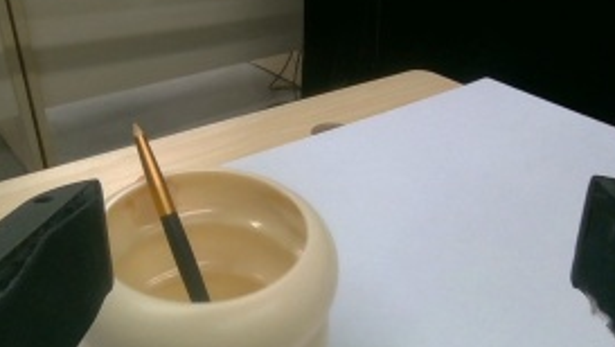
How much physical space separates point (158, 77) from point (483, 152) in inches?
52.05

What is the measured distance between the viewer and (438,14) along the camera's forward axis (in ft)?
4.152

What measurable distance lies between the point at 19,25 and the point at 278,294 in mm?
1349

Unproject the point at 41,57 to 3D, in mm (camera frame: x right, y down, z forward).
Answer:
(-722, -315, 1296)

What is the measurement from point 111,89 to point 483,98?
1.220 metres

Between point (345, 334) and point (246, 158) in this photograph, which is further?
point (246, 158)

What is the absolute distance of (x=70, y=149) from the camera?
150.4 cm

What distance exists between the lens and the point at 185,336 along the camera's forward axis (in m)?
0.148

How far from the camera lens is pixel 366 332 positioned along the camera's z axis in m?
0.272

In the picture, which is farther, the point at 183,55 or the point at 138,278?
the point at 183,55

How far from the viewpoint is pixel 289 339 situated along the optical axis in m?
0.161

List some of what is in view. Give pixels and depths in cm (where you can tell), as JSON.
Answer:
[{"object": "slim brush handle", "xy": [167, 221]}, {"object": "holder", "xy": [210, 325], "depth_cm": 14.9}]

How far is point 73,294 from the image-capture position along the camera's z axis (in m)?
0.075

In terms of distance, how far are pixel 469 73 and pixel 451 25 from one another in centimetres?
12.9

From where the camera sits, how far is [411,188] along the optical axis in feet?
1.315

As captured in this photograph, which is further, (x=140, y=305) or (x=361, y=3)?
(x=361, y=3)

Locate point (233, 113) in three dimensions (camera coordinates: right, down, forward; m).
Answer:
(-0.299, -0.240, 1.952)

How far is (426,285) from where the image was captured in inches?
12.11
